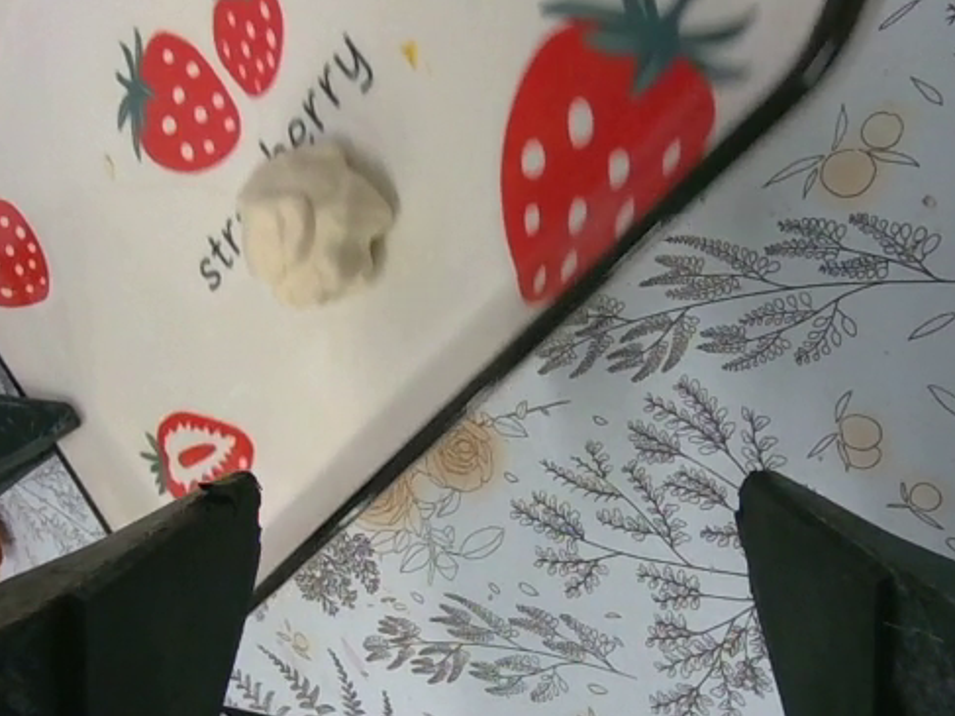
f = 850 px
Does the TCP fall short of the strawberry tray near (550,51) after 30 cm along its heading? True or false? -> False
how far forward along the tool axis is the dough relative to the finger tips
[cm] No need to be exact. Reply in plain English. -> The along-axis distance from the fingertips to the dough works out to 12 cm.
In this picture, the strawberry tray is left of the gripper or right? Reply in plain English. -> To reach the strawberry tray, the hand has to go right.
Operator question: is the dough to the gripper's left in this view? True or false? -> True
